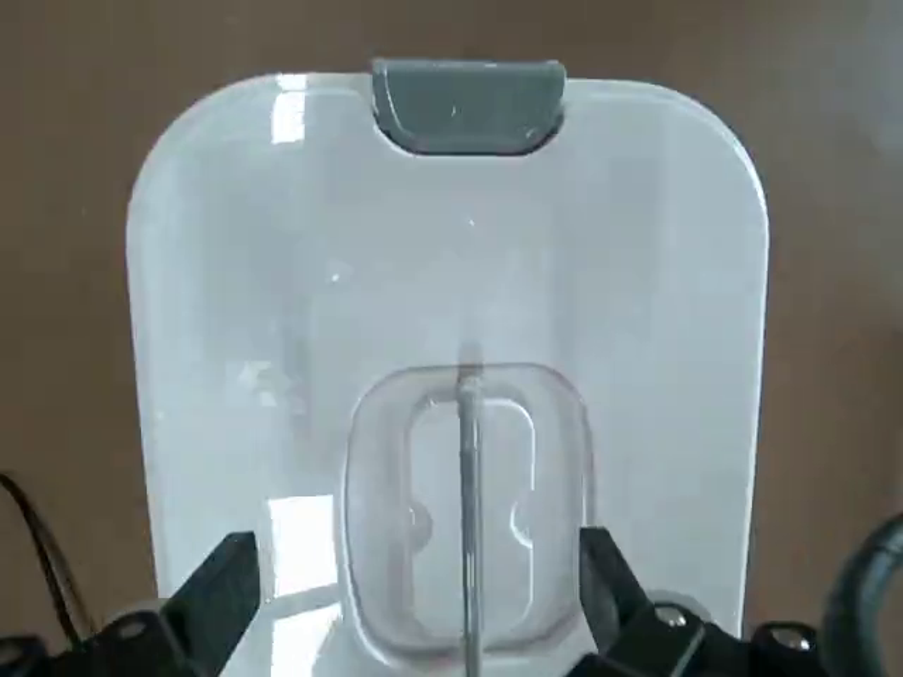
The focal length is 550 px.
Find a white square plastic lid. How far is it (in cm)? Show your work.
Position in the image: (318, 267)
Edge pixels: (138, 375), (759, 375)
Apparent size = 759 - 138 = 621 px
True size ≈ 23.0 cm
Depth = focal length × true size / apparent size = 550 × 23.0 / 621 = 20.4 cm
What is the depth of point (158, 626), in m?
0.10
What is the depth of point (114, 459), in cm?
33.8
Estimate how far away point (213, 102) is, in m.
0.18
